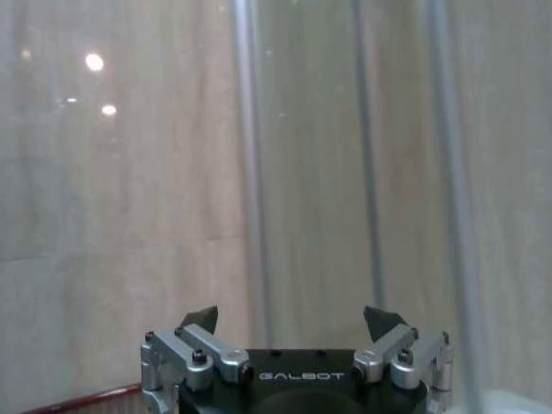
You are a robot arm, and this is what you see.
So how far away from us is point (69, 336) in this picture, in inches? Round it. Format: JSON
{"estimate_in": 23}
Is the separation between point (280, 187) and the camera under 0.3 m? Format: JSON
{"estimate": false}
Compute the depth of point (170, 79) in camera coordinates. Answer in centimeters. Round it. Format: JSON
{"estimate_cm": 70}
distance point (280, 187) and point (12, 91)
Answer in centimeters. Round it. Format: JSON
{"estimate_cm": 55}
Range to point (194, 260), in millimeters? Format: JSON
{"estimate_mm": 682}
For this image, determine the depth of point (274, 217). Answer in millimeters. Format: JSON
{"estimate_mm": 722}
